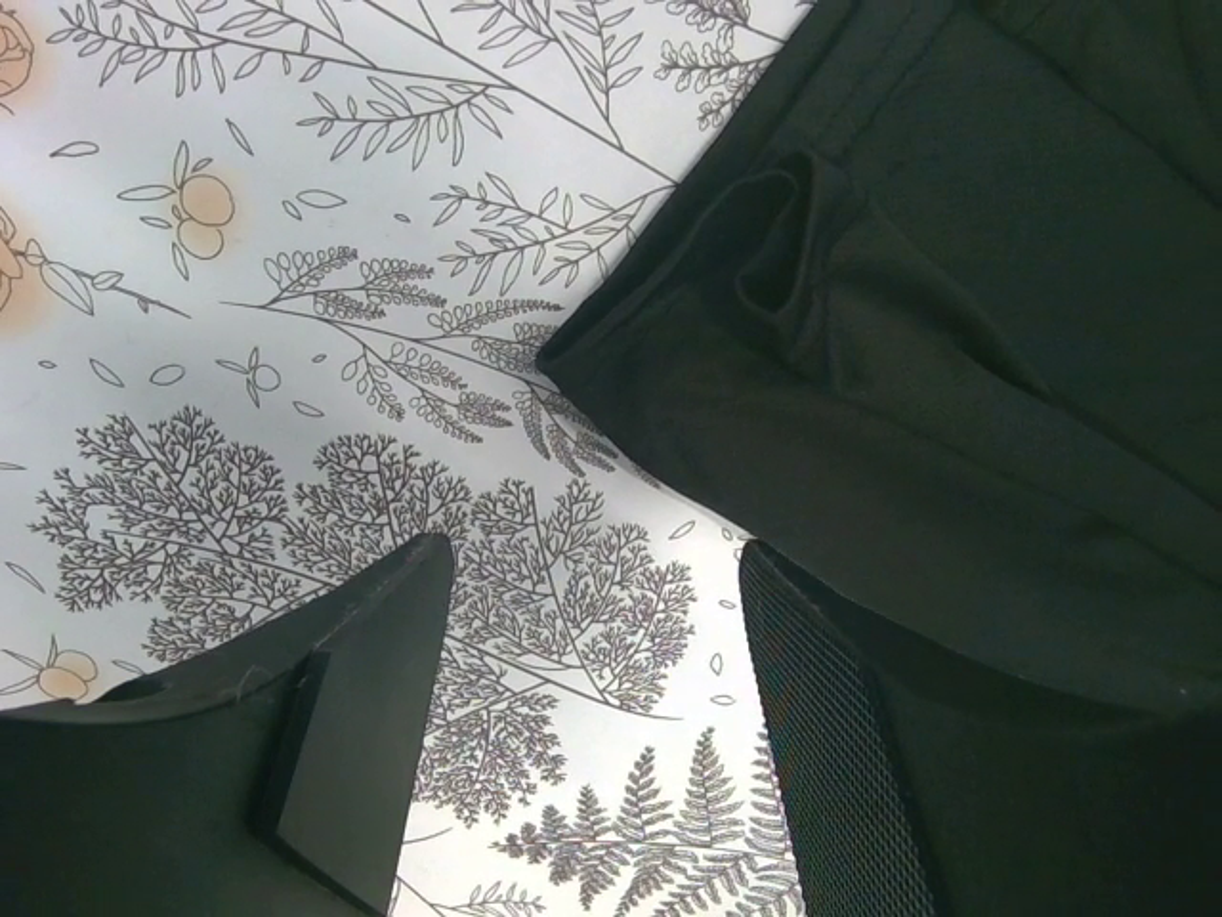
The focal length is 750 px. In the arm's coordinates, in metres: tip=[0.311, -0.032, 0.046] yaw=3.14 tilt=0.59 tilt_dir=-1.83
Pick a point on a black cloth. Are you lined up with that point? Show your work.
Black cloth: pixel (909, 335)
Spot straight below the gripper: (568, 500)
Offset right in the picture ≈ 0.081 m
Offset up in the picture ≈ 0.038 m
Picture right, in the arm's axes = (cos(yaw), sin(yaw)) = (cos(3.14), sin(3.14)) = (-1.000, 0.002)
Picture up, in the arm's axes = (-sin(yaw), cos(yaw)) = (-0.002, -1.000)
Move = offset right · picture right + offset up · picture up = 0.081 · (-1.000, 0.002) + 0.038 · (-0.002, -1.000) = (-0.081, -0.038) m
New position = tip + move = (0.311, -0.032) + (-0.081, -0.038) = (0.230, -0.070) m
Distance to move = √((-0.081)² + (-0.038)²) = 0.089 m
Lined up (within 0.02 m)? 0.089 ≥ 0.02, so no
